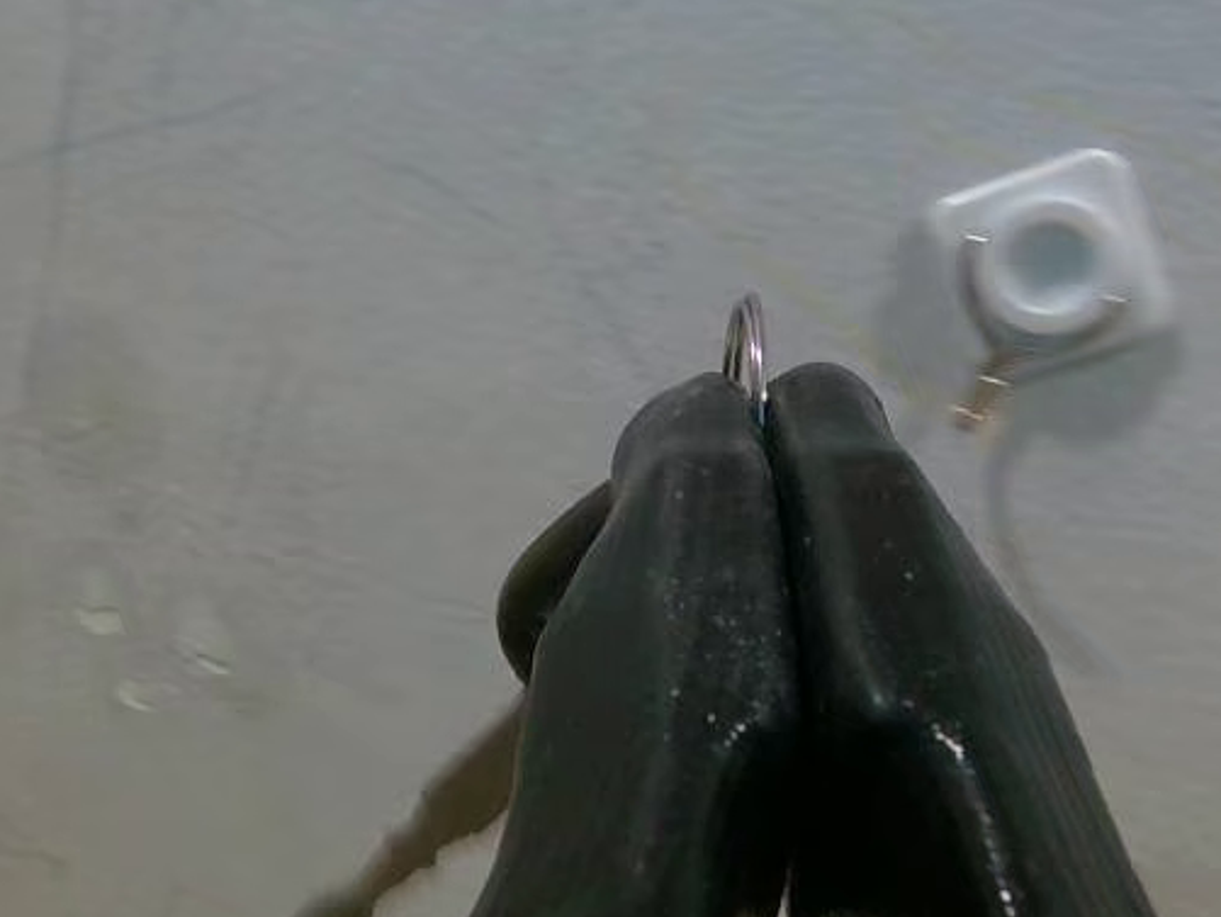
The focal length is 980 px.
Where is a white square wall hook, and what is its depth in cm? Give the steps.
Location: (1049, 251)
Edge pixels: (1006, 177), (1068, 364)
Span in the image = √((1068 − 1006)² + (364 − 177)²) = 197 px
True span ≈ 4.3 cm
Distance from the camera = focal length × true span ÷ span in the image = 980 × 4.3 ÷ 197 = 21.4 cm
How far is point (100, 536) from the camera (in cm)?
30.6
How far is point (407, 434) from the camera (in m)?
0.267
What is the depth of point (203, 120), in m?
0.279
